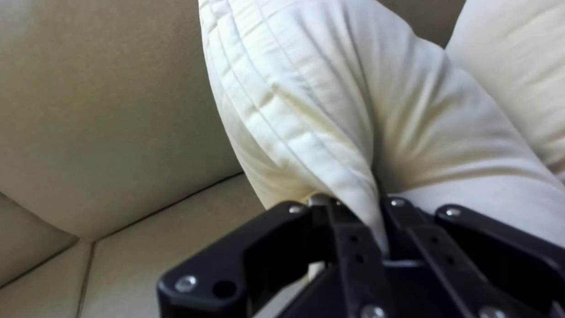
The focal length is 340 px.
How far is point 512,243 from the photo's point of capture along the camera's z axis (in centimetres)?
10.3

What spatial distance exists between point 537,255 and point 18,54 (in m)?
0.581

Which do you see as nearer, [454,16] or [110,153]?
[454,16]

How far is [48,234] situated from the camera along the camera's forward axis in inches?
29.24

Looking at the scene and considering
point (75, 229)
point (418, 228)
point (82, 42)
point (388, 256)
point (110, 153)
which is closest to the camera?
point (418, 228)

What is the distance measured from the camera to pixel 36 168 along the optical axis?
566 mm

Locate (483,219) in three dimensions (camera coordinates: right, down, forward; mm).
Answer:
(69, 21, 115)

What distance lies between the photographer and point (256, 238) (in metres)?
0.103

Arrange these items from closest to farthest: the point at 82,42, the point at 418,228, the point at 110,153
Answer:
the point at 418,228, the point at 82,42, the point at 110,153

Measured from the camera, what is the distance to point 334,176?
12.6cm

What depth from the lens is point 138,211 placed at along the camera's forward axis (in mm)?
667

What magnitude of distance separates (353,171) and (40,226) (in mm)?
815

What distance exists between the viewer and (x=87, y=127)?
0.512m

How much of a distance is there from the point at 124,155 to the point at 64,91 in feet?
0.420

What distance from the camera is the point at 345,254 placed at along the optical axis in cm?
9.0

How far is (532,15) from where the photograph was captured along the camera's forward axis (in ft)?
0.678

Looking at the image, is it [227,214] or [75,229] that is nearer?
[227,214]

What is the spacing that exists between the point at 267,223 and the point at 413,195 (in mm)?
85

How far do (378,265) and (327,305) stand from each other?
17 mm

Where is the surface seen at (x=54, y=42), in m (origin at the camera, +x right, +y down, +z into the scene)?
(-0.298, -0.153, 0.441)

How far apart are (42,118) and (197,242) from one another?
299 mm

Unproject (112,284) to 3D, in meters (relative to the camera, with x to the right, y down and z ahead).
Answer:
(-0.312, 0.230, 0.617)
